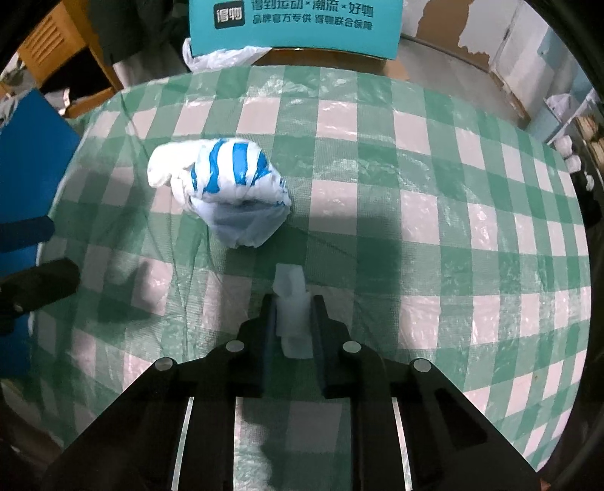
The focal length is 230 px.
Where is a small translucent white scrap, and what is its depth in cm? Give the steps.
Pixel: (291, 306)
Edges: (290, 264), (297, 359)
Apparent size = √((297 − 290)² + (359 − 264)²) = 95 px
Real size ≈ 5.3 cm
Depth = focal length × real size ÷ apparent size = 230 × 5.3 ÷ 95 = 12.8 cm
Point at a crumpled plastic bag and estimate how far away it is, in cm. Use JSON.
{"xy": [223, 193], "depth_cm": 10.1}
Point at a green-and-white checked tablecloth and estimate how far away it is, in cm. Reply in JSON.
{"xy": [434, 212], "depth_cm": 13.8}
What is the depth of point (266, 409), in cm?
11.0
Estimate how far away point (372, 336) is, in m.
0.122
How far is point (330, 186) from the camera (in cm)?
14.5
